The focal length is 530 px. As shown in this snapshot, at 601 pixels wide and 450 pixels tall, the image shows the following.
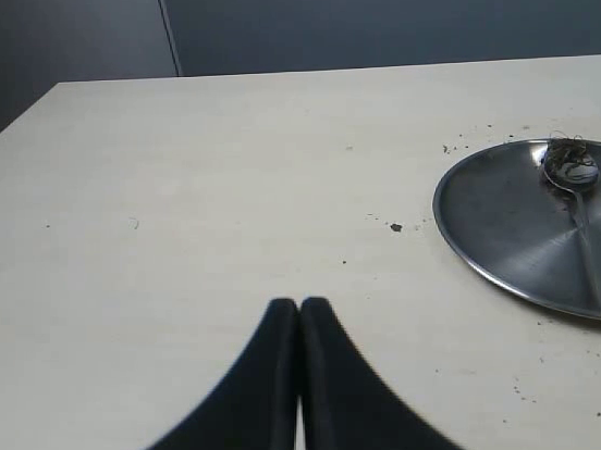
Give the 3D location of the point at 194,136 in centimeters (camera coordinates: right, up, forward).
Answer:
(-11.1, 9.3, 55.5)

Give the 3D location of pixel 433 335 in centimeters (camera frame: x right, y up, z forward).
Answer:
(7.9, -6.5, 32.5)

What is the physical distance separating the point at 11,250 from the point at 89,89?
335 mm

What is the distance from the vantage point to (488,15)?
811 mm

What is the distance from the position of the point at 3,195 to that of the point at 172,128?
6.87 inches

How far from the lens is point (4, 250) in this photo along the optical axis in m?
0.42

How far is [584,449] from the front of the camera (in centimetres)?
26.6

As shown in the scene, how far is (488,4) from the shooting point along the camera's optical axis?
2.631 ft

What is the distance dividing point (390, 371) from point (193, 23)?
0.73 m

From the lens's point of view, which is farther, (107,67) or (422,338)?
(107,67)

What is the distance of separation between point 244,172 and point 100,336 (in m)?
0.20

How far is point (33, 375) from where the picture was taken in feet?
1.06

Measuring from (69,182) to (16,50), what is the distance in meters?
0.59

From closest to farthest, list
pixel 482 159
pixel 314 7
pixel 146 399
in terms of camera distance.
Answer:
pixel 146 399
pixel 482 159
pixel 314 7

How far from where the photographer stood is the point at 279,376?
85 mm

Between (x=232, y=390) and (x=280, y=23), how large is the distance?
2.759 ft

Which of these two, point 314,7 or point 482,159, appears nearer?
point 482,159

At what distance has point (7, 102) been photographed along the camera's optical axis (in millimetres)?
1002

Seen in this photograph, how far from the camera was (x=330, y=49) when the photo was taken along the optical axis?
862 mm

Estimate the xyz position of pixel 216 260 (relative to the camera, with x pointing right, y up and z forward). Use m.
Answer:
(-0.062, -0.026, 0.393)

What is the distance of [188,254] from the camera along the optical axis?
40.0 cm

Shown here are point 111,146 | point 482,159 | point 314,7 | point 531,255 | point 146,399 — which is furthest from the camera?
point 314,7

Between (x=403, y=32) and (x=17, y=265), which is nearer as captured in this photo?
(x=17, y=265)
